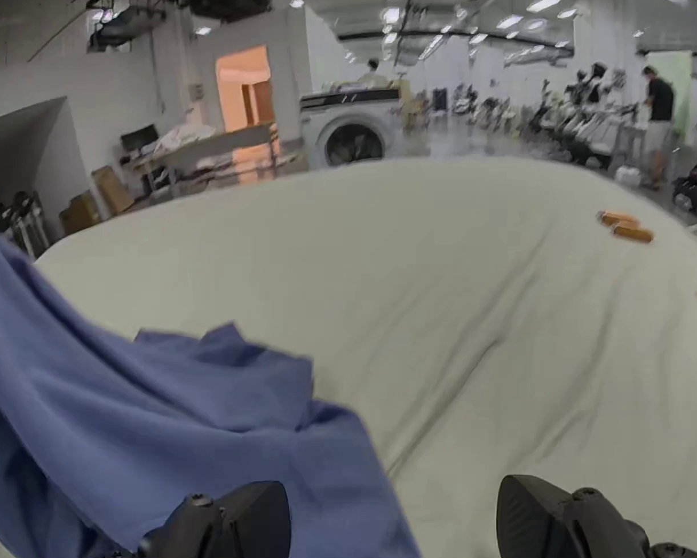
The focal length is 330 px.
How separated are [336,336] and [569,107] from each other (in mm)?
6293

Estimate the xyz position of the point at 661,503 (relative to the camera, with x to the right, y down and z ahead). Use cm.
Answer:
(16.8, 11.5, 8.7)

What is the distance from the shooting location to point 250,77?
595.0 cm

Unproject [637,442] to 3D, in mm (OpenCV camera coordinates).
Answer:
(173, 92, 124)

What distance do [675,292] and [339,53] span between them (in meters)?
8.12

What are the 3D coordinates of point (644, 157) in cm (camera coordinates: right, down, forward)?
(449.3, -224.5, 352.0)

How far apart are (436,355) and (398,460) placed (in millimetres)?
87

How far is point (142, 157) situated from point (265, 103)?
268.0cm

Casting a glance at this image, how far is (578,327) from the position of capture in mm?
220

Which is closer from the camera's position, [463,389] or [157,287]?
[463,389]

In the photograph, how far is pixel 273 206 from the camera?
2.063 ft

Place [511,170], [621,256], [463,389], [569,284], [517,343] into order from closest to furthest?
[463,389], [517,343], [569,284], [621,256], [511,170]

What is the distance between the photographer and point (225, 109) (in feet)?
20.55

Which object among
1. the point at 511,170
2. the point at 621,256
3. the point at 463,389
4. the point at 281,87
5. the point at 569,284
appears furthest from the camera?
the point at 281,87

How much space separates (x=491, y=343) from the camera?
0.728ft

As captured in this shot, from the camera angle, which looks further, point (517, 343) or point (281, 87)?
point (281, 87)

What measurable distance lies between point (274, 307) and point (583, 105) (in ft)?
16.99

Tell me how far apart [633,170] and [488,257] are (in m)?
4.24

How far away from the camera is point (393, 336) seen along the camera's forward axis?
24.7 cm

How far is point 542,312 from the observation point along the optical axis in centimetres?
24.4

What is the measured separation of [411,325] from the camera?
0.841 ft

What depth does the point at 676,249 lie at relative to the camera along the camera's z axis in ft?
1.08

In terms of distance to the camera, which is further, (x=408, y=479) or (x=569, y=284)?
(x=569, y=284)
